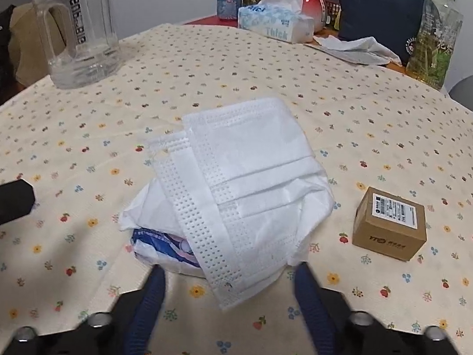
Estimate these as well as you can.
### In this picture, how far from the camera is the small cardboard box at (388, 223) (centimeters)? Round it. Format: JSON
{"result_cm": 14}

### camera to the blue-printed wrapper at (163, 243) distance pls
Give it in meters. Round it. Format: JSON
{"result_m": 0.14}

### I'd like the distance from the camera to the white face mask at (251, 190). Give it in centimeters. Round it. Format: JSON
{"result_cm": 13}

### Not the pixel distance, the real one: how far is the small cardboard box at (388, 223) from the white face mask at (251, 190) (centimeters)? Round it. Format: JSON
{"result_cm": 9}

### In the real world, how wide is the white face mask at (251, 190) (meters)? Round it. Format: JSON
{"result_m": 0.08}

